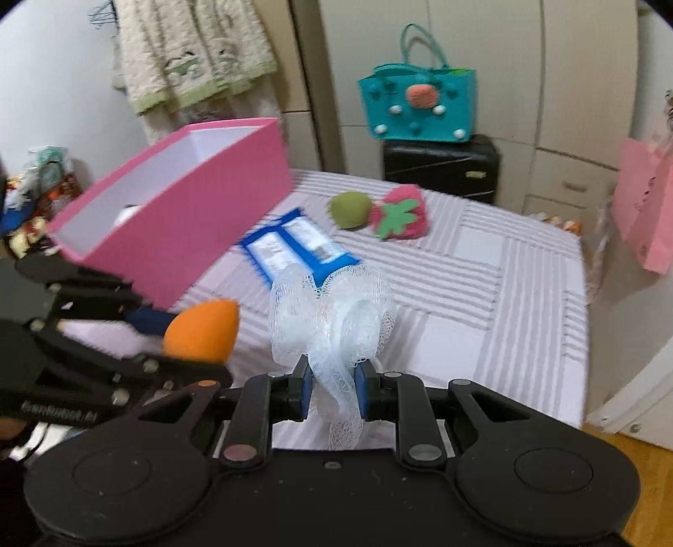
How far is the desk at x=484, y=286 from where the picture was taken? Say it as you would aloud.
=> Twenty-six centimetres.
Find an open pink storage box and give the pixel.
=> x=180, y=218
